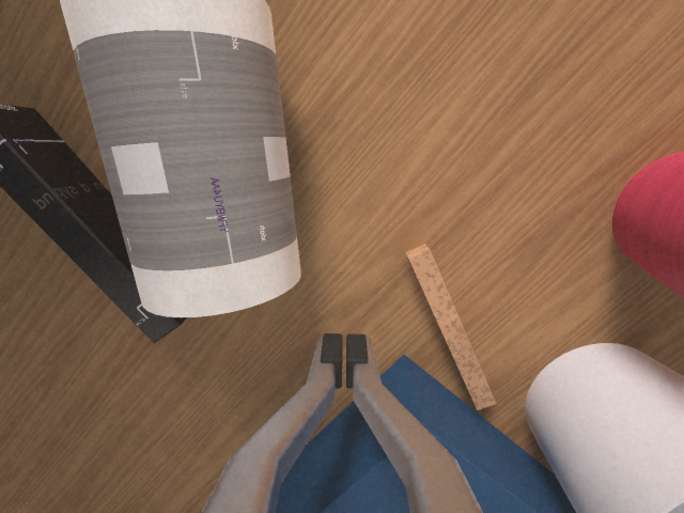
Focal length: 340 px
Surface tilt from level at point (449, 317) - 0°
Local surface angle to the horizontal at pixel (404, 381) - 90°
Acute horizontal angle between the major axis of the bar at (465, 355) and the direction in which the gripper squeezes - 64°
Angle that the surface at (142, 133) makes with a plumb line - 86°
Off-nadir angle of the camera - 17°
